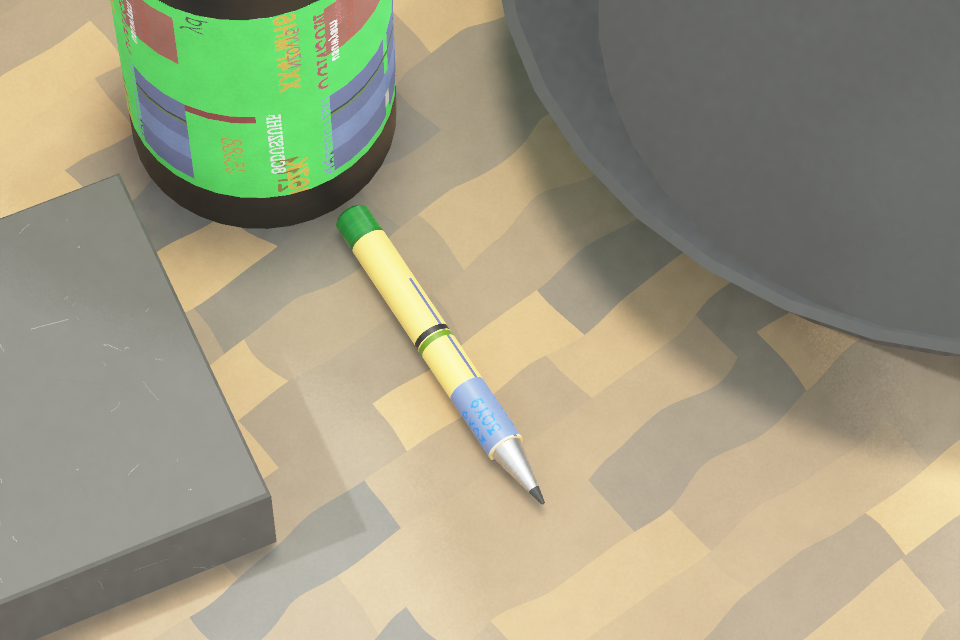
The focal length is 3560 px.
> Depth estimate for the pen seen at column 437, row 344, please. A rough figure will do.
85 cm
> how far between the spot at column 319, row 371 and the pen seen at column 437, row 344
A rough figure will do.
3 cm
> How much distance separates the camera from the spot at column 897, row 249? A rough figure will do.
87 cm
